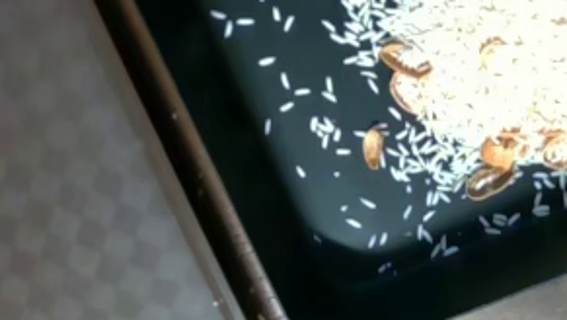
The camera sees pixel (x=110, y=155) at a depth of 28.2 cm.
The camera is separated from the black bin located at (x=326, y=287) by 26.9 cm.
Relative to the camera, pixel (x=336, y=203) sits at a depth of 26.6 cm.
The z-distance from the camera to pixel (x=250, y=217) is 24.2 cm.
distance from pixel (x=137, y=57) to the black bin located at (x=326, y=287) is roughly 12.4 cm
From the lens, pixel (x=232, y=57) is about 26.4 cm away.
